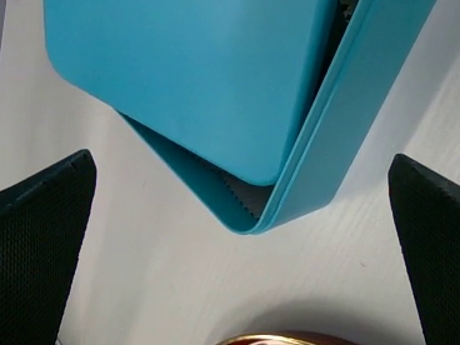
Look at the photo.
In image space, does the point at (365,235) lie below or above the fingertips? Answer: below
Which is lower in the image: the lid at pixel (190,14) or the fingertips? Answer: the fingertips
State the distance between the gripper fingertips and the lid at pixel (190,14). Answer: 4.1 in
